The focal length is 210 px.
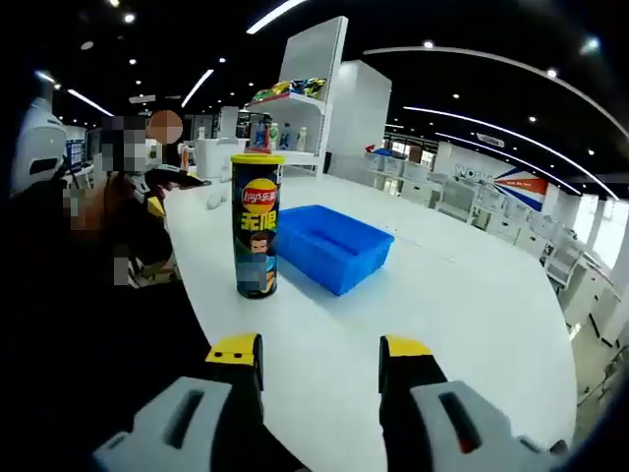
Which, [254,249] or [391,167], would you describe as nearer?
[254,249]

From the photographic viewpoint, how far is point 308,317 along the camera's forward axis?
0.287 metres

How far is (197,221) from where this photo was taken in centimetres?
51.6

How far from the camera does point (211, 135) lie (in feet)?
17.044

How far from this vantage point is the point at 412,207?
39.82 inches

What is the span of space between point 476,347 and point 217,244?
0.555 meters

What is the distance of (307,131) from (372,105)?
232.7 centimetres

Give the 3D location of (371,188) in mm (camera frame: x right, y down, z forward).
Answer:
(296, -314, 1295)

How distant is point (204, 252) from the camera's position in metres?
0.392

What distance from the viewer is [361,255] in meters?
0.321

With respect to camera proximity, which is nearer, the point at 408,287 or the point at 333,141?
the point at 408,287

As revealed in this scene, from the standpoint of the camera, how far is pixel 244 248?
0.256m

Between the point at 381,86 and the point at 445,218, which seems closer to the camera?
the point at 445,218

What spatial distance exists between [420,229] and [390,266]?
0.344 metres

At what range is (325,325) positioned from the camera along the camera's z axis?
27.6cm

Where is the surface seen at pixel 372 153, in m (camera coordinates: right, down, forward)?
(0.683, -1.185, 2.745)

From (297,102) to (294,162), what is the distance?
406 millimetres
